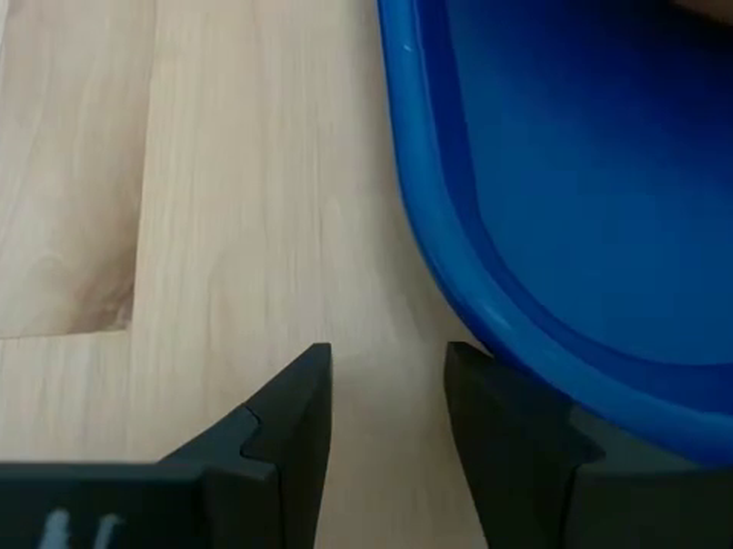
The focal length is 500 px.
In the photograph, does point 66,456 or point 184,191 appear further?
point 184,191

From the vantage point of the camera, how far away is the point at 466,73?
13.4 cm

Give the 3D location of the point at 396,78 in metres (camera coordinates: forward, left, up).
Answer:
(0.106, -0.006, 0.042)

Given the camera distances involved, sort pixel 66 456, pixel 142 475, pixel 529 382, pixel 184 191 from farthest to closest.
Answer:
pixel 184 191, pixel 66 456, pixel 529 382, pixel 142 475

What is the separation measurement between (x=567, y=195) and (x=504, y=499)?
0.253 feet

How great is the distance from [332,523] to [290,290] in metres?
0.051

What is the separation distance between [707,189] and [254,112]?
0.383ft

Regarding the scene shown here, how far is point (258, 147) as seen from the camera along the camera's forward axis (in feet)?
0.424

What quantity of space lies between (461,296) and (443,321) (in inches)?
1.00

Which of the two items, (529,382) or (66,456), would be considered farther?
(66,456)

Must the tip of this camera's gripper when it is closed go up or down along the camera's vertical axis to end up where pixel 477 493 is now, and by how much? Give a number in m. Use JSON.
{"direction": "down", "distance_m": 0.020}

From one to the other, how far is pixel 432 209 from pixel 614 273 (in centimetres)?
5.2

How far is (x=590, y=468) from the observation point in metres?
0.057

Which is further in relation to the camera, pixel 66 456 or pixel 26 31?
pixel 26 31

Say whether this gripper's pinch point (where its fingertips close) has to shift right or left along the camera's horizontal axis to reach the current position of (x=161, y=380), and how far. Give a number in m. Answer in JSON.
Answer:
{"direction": "left", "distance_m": 0.051}

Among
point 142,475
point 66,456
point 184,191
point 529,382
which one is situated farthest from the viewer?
point 184,191

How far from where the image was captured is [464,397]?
0.303ft

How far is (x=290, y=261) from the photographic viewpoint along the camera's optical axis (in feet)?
0.391

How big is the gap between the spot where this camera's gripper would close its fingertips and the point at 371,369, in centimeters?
0.4

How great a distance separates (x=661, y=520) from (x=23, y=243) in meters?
0.140

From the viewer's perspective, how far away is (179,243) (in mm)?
120

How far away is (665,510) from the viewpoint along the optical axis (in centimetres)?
4.4

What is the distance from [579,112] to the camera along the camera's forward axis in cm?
13.1

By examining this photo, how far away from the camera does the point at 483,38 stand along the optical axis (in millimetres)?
137

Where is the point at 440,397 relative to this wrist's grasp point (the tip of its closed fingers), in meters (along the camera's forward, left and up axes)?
(0.000, -0.012, -0.008)

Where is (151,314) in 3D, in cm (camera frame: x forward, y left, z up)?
(11.5, 5.1, -1.0)

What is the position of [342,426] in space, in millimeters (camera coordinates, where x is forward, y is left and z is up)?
(107, 5, -33)
